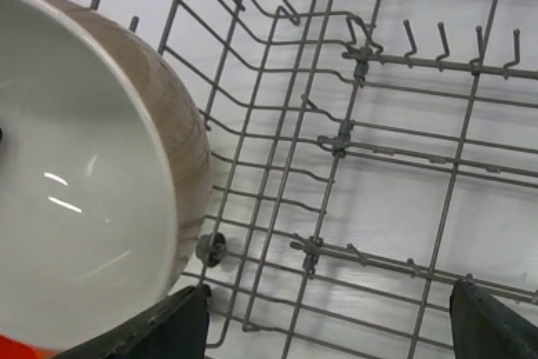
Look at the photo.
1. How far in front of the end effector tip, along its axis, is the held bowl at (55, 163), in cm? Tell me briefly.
About 7.3 centimetres.
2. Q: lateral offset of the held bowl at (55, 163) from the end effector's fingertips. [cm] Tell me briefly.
Something like 10.8 centimetres left.
